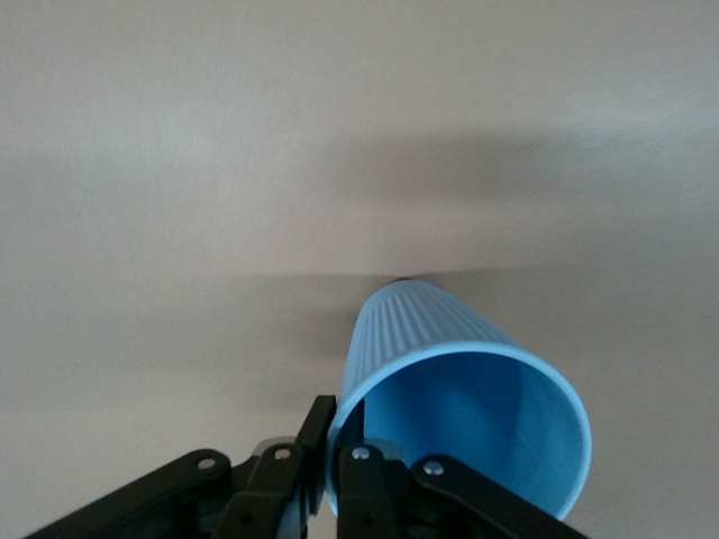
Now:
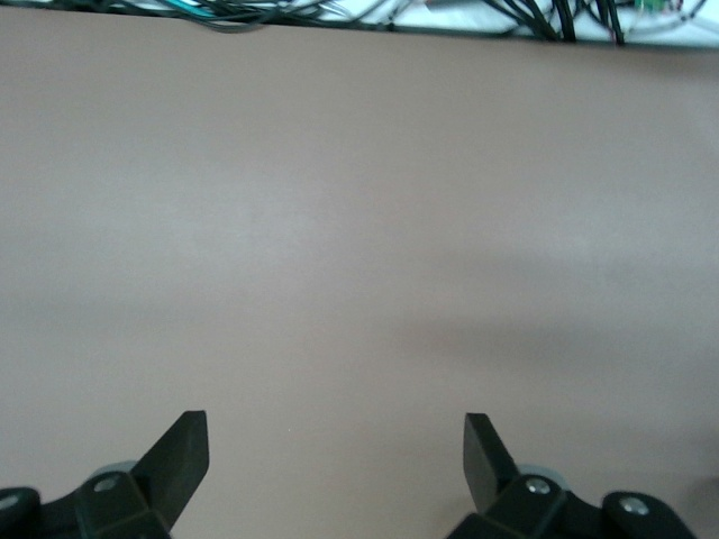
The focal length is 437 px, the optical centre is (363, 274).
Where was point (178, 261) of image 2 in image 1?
out of view
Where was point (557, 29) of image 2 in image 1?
out of view
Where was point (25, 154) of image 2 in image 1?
out of view
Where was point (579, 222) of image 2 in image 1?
out of view
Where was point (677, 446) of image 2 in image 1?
out of view
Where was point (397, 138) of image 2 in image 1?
out of view
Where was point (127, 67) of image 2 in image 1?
out of view
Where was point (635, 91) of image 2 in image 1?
out of view
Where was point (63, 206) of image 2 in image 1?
out of view
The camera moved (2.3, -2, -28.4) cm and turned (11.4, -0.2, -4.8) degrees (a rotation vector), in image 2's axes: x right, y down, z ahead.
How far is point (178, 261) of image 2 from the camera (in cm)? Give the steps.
Same point in image 1: out of view, so can't triangulate
Depth ≈ 51.1 cm
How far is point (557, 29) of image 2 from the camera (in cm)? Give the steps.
Same point in image 1: out of view, so can't triangulate
Depth ≈ 48.0 cm
